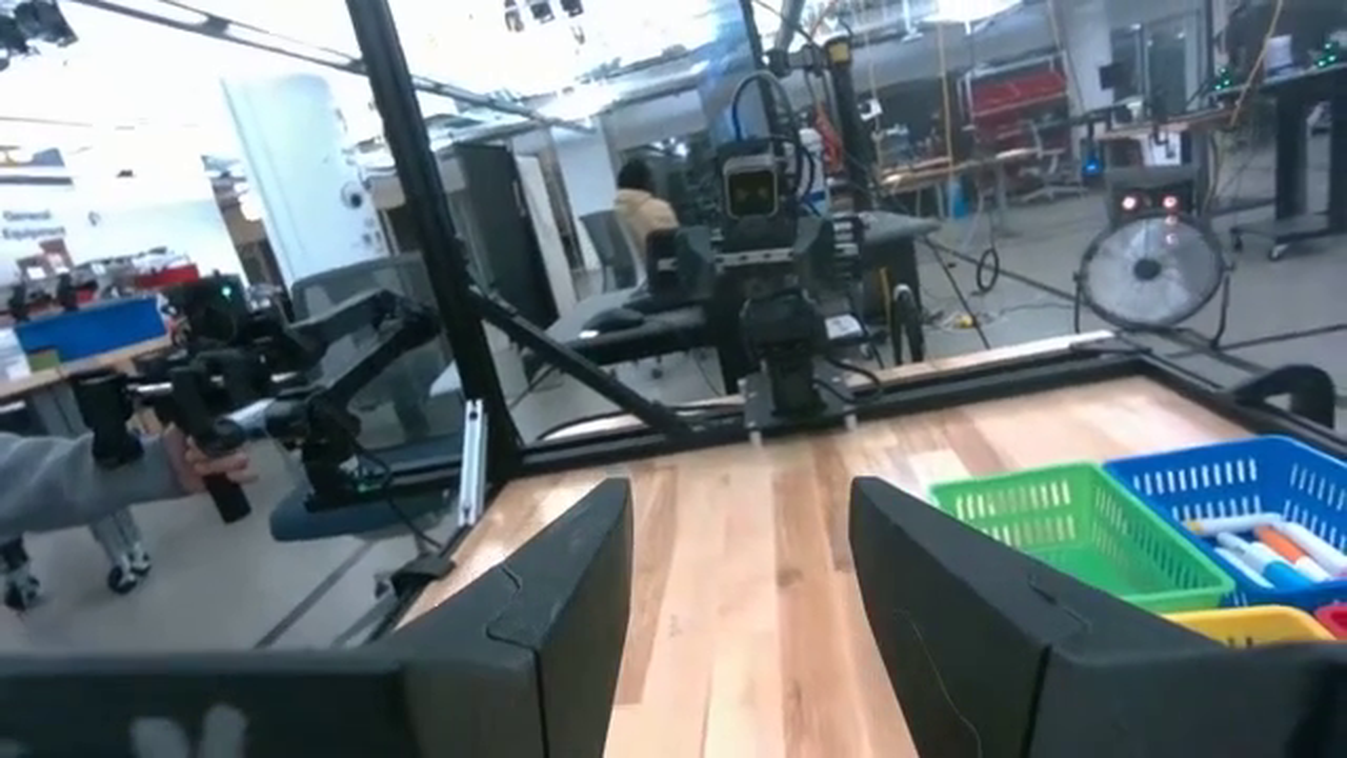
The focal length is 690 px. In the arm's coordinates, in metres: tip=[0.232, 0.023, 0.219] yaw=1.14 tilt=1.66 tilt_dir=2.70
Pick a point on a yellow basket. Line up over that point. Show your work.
Yellow basket: at (1259, 624)
Going straight down, the gripper lands: below the picture
Error right in the picture ≈ 0.222 m
Error up in the picture ≈ 0.160 m
Picture right, in the arm's axes = (cos(yaw), sin(yaw)) = (cos(1.14), sin(1.14)) = (0.418, 0.909)
Picture up, in the arm's axes = (-sin(yaw), cos(yaw)) = (-0.909, 0.418)
Move = error right × picture right + error up × picture up = 0.222 × (0.418, 0.909) + 0.160 × (-0.909, 0.418) = (-0.053, 0.269) m
Target = tip + move = (0.232, 0.023) + (-0.053, 0.269) = (0.179, 0.292) m
Length of the move = √((-0.053)² + 0.269²) = 0.274 m
Already lined up (within 0.02 m)? 0.274 ≥ 0.02, so no
